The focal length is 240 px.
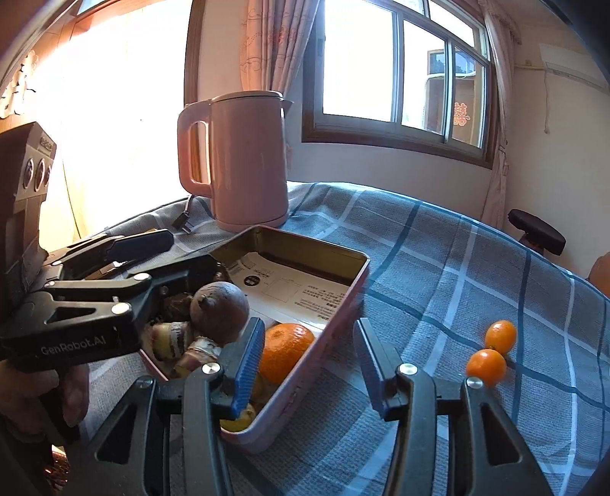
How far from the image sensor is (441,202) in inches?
61.10

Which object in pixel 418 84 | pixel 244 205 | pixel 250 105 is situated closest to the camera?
pixel 250 105

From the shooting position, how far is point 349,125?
1.102 metres

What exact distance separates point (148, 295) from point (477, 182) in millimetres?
2294

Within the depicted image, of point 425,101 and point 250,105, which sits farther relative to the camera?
point 425,101

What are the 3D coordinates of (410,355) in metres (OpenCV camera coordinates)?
(0.090, 0.082, 0.181)

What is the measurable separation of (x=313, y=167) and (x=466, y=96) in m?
1.614

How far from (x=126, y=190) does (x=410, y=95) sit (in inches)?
69.18

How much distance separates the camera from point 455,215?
1.034 ft

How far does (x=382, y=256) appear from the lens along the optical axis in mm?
312

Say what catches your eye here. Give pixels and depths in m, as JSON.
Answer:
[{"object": "metal tin tray", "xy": [345, 305], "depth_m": 0.179}, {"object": "pink kettle", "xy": [243, 164], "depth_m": 0.332}, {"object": "purple round fruit", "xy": [219, 309], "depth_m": 0.169}]

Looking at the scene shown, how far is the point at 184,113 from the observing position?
28.0cm

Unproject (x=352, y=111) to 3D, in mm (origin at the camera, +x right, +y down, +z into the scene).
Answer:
(251, -851, 1109)

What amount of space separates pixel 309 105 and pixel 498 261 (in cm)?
105.0

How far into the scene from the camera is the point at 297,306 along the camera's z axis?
0.233 metres

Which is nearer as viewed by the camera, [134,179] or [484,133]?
[134,179]

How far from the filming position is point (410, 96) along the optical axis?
113.6cm

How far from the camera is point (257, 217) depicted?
0.370 metres
